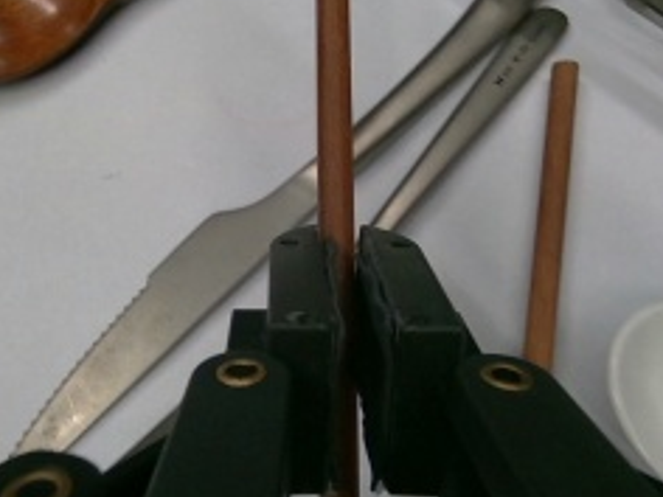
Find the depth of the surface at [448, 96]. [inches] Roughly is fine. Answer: 7
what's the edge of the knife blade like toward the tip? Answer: it's serrated, with a row of little teeth.
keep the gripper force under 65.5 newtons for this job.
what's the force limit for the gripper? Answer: 65.5 newtons
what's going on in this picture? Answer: a dark gripper is holding a thin brown stick over a white surface with a metal knife, another metal utensil and a second brown stick on it.
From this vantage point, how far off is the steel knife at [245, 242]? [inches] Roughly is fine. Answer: 6
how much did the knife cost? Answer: can't tell from the photo
